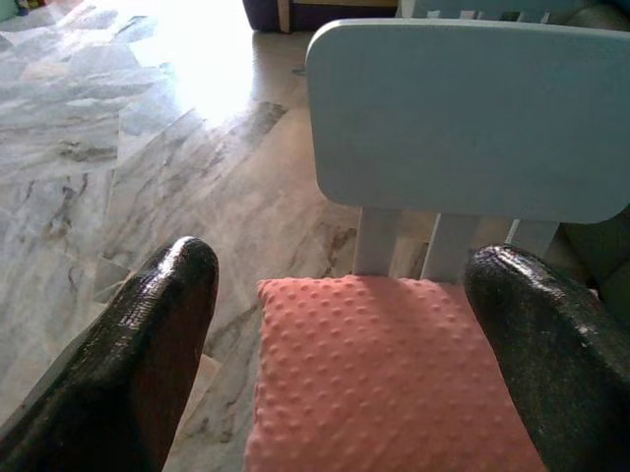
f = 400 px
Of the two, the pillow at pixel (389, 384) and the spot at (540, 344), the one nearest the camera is the spot at (540, 344).
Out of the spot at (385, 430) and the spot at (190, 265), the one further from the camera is the spot at (385, 430).
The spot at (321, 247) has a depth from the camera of 39.8 inches.
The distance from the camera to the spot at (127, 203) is 43.2 inches.
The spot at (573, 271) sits 37.9 inches from the camera.
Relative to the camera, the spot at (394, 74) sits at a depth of 14.3 inches.
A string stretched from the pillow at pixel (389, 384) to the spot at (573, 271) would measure 30.9 inches.
